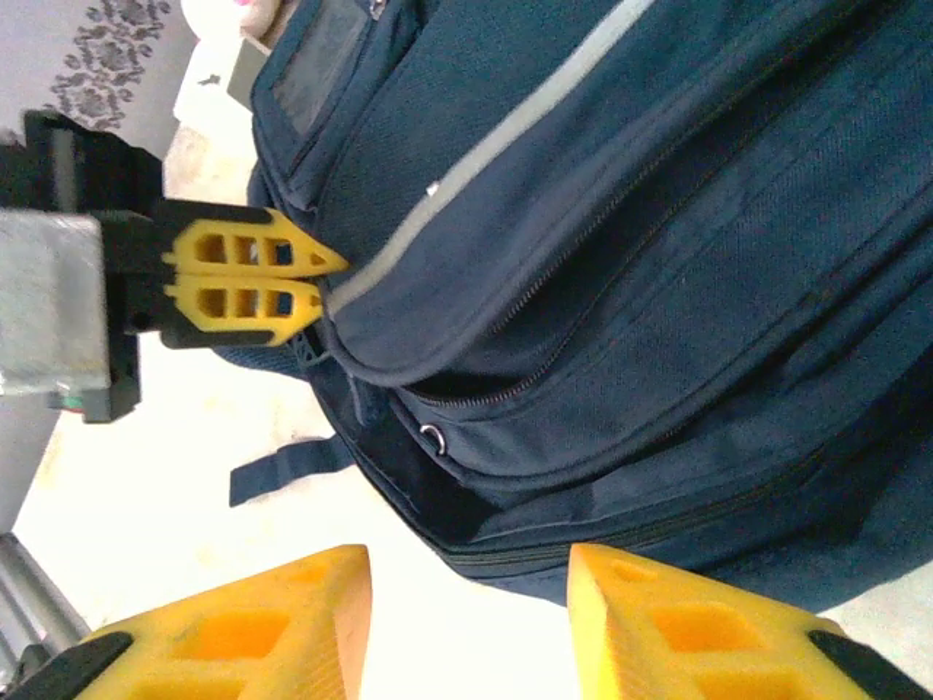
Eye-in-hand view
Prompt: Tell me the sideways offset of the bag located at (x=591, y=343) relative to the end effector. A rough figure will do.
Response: 4 cm to the right

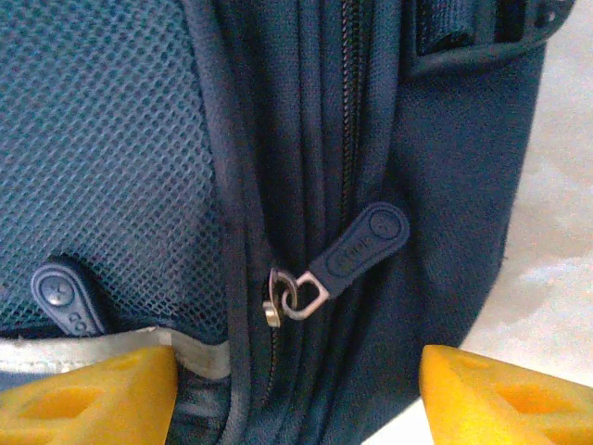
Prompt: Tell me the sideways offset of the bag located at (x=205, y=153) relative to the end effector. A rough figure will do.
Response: 2 cm to the left

